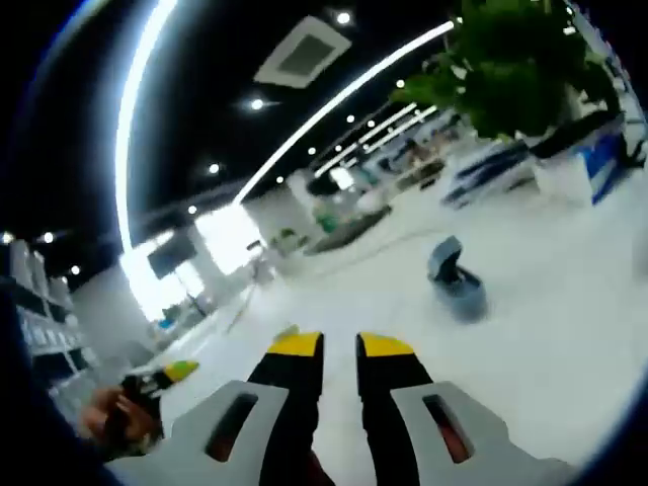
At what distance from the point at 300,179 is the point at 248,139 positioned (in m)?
2.576

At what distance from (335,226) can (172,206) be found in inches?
170.28

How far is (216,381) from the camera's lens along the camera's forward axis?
213 mm

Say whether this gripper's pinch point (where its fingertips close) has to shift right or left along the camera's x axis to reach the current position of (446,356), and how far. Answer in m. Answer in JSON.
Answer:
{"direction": "right", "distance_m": 0.057}

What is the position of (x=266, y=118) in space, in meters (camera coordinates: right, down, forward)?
(-1.179, -1.955, 3.086)

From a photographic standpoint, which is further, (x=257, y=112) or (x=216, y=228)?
(x=216, y=228)

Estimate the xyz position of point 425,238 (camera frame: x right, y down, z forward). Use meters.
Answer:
(0.138, 0.005, 0.316)

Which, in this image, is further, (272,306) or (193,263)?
(193,263)

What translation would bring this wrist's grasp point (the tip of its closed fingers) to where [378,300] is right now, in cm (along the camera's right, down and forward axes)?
(3.5, 1.7, 10.2)

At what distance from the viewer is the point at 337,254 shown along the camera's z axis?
0.605 m

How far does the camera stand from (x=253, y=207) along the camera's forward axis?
5.475 meters

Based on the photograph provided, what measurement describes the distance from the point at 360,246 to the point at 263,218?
5403mm

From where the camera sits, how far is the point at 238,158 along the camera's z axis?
12.303 ft

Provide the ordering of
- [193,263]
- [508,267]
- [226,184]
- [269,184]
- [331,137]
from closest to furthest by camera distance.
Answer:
1. [508,267]
2. [193,263]
3. [226,184]
4. [331,137]
5. [269,184]

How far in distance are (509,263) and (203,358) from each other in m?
0.516

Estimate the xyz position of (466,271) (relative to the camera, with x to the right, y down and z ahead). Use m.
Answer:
(0.094, 0.027, 0.135)

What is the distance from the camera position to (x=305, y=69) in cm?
203.0

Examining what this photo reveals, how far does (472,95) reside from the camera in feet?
0.606

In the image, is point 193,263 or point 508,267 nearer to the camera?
point 508,267

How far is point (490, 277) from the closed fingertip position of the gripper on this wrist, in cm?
11.7

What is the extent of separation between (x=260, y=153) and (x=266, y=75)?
8.033ft

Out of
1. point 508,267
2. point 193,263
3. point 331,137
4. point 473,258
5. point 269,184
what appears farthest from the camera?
point 269,184

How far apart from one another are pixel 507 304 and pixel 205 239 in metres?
5.170

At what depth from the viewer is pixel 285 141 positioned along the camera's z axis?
4.185 meters

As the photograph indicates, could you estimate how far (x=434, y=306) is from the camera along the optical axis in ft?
0.526

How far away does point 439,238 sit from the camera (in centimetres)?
28.0

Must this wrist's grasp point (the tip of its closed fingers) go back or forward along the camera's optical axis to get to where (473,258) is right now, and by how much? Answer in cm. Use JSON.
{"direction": "forward", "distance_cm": 5.6}
